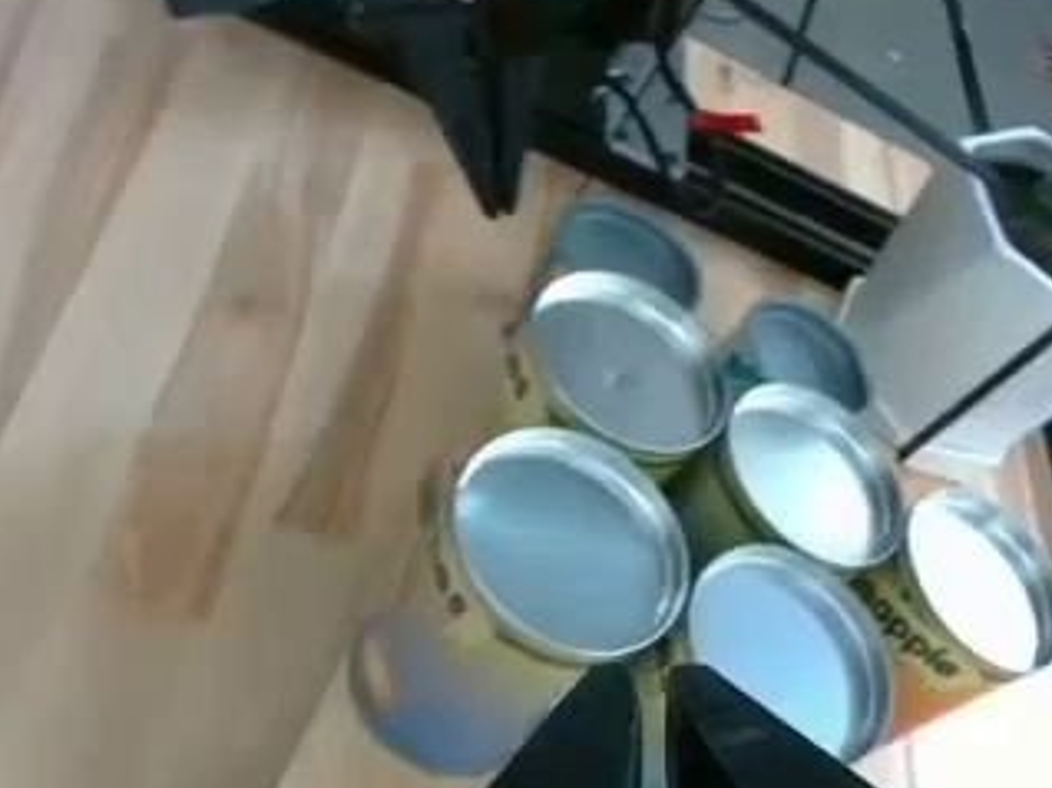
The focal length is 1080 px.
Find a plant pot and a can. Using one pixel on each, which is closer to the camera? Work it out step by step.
Plant pot: pixel (954, 299), depth ≈ 49.9 cm
Can: pixel (961, 597), depth ≈ 33.7 cm
Comparison: 33.7 < 49.9
Closer: can
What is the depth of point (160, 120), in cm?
47.2
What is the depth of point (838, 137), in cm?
71.6
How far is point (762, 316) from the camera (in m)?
0.43
